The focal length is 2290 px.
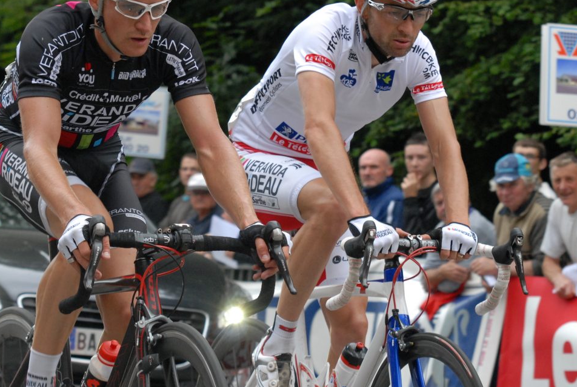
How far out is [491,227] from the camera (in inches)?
615

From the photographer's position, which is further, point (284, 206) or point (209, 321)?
point (209, 321)

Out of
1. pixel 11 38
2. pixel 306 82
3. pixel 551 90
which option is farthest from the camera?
pixel 11 38

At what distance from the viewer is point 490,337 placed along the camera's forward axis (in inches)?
590

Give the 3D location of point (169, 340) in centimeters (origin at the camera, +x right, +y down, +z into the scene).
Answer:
(-42, 52, 808)

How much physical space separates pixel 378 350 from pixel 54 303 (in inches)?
51.9

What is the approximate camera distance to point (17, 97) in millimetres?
8843

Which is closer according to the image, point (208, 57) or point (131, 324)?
point (131, 324)

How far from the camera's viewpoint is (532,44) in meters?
24.7

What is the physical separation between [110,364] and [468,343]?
6.48m

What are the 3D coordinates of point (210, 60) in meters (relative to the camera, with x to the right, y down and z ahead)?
(-1.10, -1.87, 32.24)

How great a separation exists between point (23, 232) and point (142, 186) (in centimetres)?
737

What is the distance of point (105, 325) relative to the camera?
30.5 feet

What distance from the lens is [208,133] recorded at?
9.10m

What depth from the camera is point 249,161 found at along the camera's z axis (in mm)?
10461

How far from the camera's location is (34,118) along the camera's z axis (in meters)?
8.57

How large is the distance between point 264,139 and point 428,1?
5.24 ft

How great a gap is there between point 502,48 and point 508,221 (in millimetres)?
10304

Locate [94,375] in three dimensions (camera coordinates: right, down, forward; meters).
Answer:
(-0.77, 0.73, 9.12)

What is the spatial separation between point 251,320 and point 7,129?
2.08 metres

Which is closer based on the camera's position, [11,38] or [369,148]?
[369,148]

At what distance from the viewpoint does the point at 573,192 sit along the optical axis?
50.3 ft

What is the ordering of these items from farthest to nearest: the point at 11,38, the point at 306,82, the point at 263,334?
the point at 11,38 → the point at 263,334 → the point at 306,82
